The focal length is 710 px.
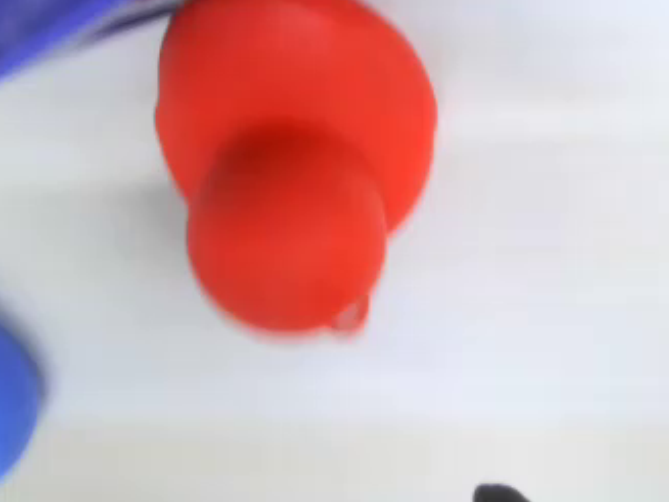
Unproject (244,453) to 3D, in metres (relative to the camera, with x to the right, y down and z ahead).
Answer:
(-0.024, 0.053, 0.184)

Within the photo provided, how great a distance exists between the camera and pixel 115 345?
18.5cm

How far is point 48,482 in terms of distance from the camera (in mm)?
194

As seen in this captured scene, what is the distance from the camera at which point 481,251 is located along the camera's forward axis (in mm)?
169

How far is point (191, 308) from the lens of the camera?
0.593 ft

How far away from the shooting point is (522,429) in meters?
0.17

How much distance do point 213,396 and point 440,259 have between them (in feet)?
0.23

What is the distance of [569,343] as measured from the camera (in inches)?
6.60

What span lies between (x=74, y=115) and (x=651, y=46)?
0.441 feet

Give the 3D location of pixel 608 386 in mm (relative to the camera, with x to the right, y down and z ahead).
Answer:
(65, 32, 167)

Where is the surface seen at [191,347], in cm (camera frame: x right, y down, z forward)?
(-3.7, 2.5, 18.2)

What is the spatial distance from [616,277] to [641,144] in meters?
0.03

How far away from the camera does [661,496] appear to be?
0.17 m

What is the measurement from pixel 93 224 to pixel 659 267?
13.8 cm

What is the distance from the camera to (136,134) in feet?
0.58

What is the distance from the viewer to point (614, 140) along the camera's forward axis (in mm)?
160

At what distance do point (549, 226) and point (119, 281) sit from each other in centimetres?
10.8

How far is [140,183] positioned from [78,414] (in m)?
0.07
